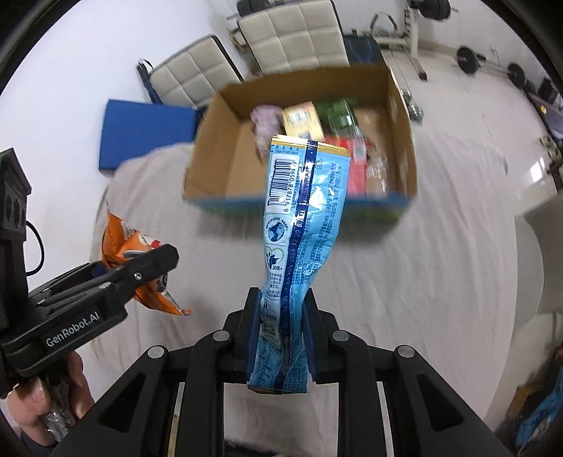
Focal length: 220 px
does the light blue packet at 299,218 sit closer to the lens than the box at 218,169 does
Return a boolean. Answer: true
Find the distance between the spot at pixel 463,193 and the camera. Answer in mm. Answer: Looks like 268 millimetres.
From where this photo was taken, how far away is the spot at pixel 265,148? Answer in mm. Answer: The camera is 371 millimetres from the spot at pixel 265,148.
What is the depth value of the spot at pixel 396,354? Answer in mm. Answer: 61 millimetres, roughly.
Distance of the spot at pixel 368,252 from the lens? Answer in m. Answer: It's 0.311 metres away.
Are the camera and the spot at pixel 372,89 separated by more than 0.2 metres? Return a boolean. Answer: true
